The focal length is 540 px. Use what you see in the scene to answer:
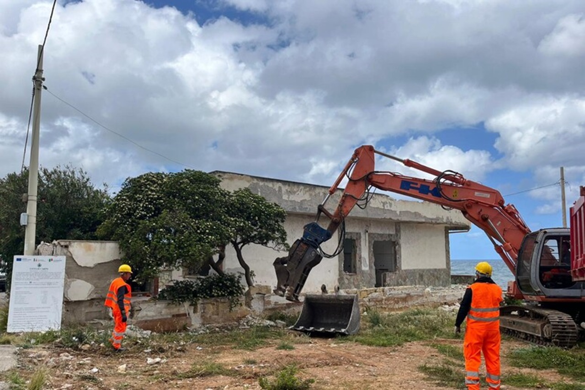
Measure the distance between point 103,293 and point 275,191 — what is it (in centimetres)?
594

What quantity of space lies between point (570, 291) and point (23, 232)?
13.4 meters

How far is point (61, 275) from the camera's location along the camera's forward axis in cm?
1116

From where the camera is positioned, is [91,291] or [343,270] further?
[343,270]

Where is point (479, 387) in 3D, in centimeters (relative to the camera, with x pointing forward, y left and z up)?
(673, -233, -239)

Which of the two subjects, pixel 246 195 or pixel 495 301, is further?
pixel 246 195

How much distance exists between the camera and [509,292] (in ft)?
41.7

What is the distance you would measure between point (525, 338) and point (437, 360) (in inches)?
132

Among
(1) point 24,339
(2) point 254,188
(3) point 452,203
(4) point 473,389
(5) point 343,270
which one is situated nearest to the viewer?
(4) point 473,389

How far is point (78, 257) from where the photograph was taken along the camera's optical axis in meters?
11.7

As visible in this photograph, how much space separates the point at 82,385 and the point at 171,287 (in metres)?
5.47

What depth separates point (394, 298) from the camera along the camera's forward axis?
17.1m

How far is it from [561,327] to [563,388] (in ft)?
10.7

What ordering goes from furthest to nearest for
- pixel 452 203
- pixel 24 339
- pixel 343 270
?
pixel 343 270 → pixel 452 203 → pixel 24 339

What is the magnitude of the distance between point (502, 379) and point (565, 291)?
3933 mm

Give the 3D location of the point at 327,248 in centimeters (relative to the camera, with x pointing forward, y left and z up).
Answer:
(1800, -116, -180)

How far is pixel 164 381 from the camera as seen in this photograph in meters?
7.45

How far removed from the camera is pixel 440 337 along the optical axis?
39.5ft

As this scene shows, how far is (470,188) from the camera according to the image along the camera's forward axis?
39.3ft

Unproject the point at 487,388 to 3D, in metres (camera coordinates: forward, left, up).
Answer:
(7.27, -2.62, -2.60)

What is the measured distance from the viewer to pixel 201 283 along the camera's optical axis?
13.0 meters

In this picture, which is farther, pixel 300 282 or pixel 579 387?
pixel 300 282

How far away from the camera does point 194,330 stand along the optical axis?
12.4m
